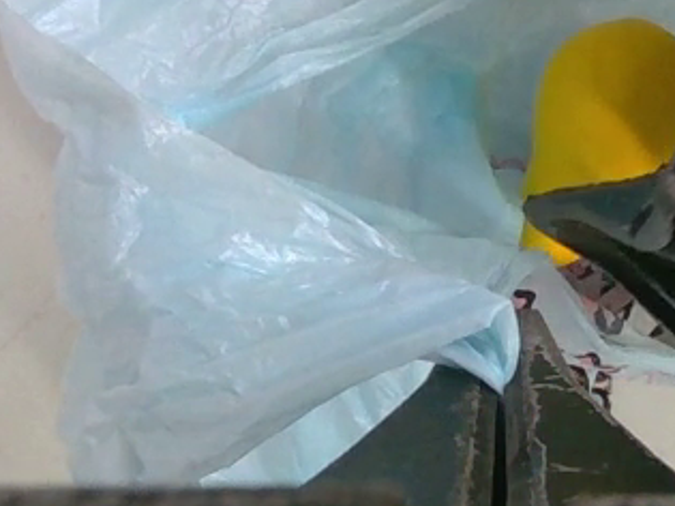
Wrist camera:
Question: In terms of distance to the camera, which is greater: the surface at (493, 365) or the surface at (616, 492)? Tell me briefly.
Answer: It would be the surface at (493, 365).

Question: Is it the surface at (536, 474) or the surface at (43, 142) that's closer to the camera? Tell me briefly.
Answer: The surface at (536, 474), by the look of it.

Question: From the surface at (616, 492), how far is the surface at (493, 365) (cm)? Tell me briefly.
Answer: ~3.7 centimetres

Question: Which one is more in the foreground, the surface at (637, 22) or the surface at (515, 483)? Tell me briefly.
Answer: It looks like the surface at (515, 483) is nearer.

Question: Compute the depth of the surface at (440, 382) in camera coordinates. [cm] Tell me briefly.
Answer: 11.0 centimetres or so.

